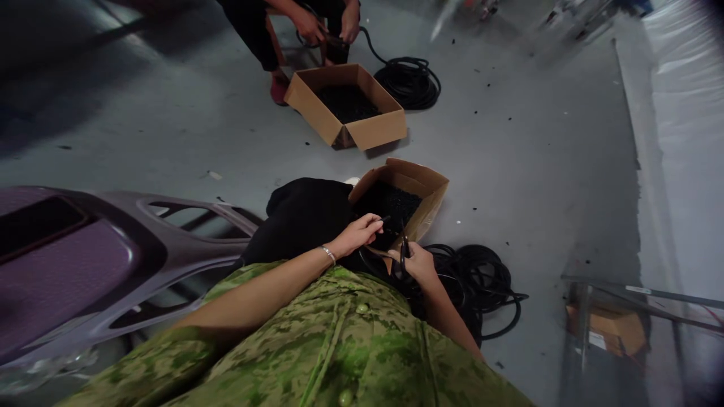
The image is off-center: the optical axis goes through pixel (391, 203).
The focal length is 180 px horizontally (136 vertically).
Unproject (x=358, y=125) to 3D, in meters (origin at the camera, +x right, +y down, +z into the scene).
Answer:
(-0.149, -0.467, 0.805)

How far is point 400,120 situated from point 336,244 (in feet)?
2.888

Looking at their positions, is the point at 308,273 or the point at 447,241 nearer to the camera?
the point at 308,273

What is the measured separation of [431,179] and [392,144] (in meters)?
0.496

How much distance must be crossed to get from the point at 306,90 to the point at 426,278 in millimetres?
1086

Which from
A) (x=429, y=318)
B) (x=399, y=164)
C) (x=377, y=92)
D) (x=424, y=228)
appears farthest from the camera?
(x=377, y=92)

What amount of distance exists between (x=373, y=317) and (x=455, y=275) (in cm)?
64.7

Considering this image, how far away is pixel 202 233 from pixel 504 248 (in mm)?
1492

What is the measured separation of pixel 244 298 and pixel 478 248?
1.019m

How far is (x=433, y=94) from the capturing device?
1187 millimetres

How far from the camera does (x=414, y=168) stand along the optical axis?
67.2cm

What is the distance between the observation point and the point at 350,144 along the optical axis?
0.954 meters

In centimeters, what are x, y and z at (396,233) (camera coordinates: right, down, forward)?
(2.3, 19.1, 86.0)

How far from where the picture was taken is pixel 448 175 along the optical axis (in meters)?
1.094

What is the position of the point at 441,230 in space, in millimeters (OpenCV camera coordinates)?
(274, 195, 1000)

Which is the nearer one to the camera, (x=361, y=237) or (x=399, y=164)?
(x=361, y=237)

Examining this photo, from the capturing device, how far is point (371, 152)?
975 millimetres

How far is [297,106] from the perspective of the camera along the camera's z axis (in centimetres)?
87.6

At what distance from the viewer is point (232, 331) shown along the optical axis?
21.5 centimetres

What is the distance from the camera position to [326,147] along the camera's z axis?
95.1 cm

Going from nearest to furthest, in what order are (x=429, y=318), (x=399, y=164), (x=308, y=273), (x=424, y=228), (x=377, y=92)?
(x=308, y=273) → (x=429, y=318) → (x=424, y=228) → (x=399, y=164) → (x=377, y=92)

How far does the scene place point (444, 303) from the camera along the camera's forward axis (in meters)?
0.337

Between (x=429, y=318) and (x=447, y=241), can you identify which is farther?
(x=447, y=241)
